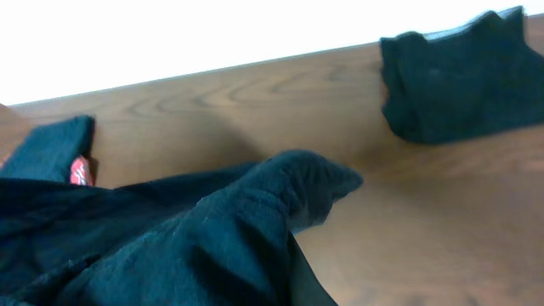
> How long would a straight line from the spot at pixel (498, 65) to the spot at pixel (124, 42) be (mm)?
782
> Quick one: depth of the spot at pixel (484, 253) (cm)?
40.0
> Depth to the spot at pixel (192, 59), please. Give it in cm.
70.1
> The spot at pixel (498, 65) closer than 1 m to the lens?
yes
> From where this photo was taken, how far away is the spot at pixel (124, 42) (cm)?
66.3
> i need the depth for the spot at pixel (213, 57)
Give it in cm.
69.6
